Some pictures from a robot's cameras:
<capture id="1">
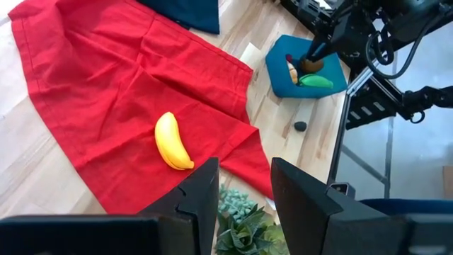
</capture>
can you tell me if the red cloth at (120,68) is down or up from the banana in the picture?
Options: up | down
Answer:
up
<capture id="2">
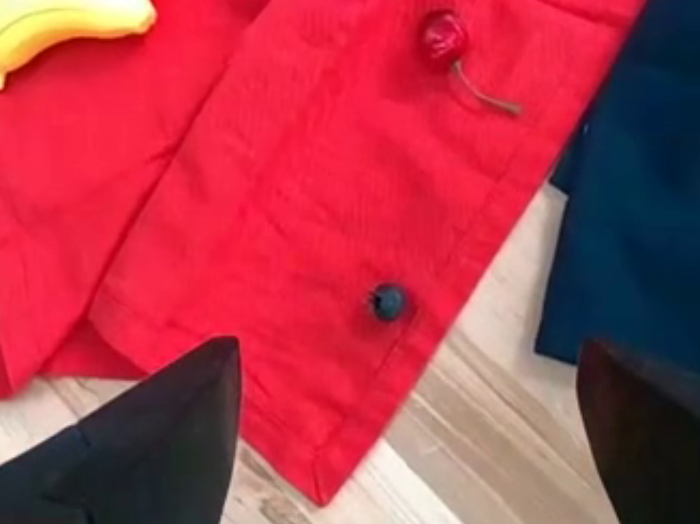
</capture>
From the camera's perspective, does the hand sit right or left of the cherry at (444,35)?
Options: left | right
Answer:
left
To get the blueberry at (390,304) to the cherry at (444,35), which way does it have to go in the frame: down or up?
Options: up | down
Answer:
up
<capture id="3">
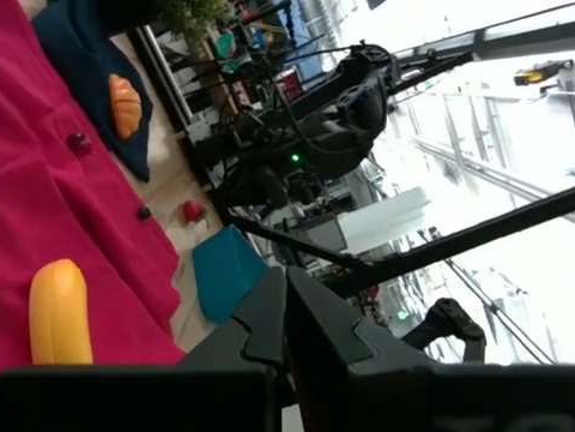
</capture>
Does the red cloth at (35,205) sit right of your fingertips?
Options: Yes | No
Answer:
No
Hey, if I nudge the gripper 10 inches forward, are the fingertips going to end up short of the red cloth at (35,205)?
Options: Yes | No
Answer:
No
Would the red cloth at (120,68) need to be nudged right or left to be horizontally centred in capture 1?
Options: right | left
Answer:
right
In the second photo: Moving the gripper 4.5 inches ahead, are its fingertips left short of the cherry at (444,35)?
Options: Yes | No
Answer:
Yes
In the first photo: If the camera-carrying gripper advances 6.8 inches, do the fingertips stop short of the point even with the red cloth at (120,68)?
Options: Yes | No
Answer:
Yes
